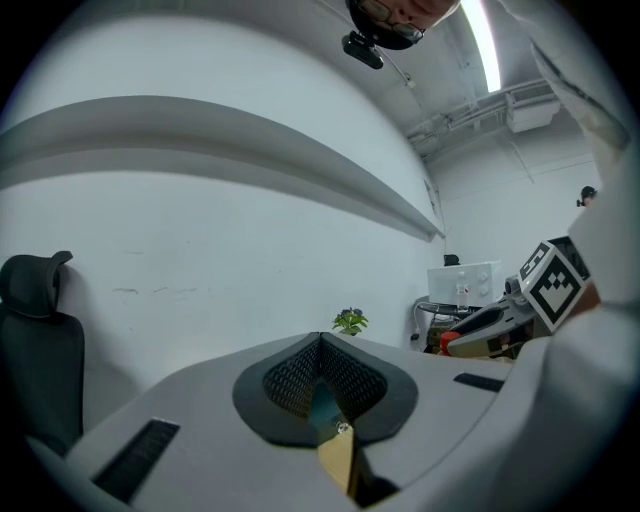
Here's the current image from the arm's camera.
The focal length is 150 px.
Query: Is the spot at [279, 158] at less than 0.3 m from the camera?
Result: no
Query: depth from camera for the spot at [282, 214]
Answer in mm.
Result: approximately 543 mm
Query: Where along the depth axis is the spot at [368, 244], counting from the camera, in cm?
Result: approximately 85.5 cm
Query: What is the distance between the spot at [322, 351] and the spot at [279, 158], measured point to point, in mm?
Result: approximately 687 mm
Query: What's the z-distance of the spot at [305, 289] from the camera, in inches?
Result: approximately 21.7 in
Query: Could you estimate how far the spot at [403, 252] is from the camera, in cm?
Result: approximately 117.3 cm
